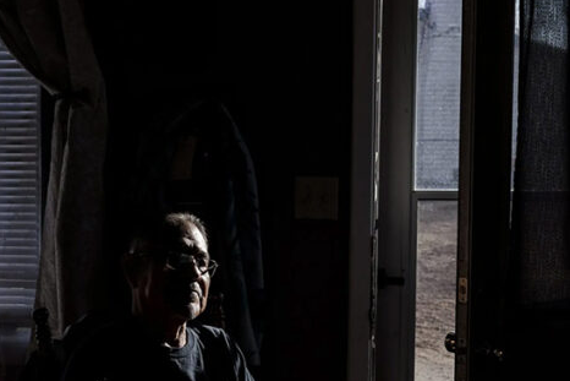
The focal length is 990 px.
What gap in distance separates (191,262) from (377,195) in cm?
122

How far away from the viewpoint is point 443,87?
3.26m

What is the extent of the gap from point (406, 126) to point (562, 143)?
0.80 m

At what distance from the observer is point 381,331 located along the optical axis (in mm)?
3315

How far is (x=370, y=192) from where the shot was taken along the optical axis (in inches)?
112

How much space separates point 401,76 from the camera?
3238mm

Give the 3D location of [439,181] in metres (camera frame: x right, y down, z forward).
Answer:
(0.49, -0.03, 3.28)

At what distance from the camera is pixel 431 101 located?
3263mm

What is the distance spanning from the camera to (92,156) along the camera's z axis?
2714 mm

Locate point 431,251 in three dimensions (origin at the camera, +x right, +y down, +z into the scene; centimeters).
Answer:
(47, 20, 333)

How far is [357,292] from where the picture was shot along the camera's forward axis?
287 cm

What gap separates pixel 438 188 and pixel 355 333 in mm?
651

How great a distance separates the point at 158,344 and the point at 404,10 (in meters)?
1.60

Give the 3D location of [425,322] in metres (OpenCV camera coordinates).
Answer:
(0.46, 0.44, 3.41)

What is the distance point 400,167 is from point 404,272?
0.34 meters

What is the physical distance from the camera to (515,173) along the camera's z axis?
8.07ft

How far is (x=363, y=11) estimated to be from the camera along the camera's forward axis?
2.83 metres
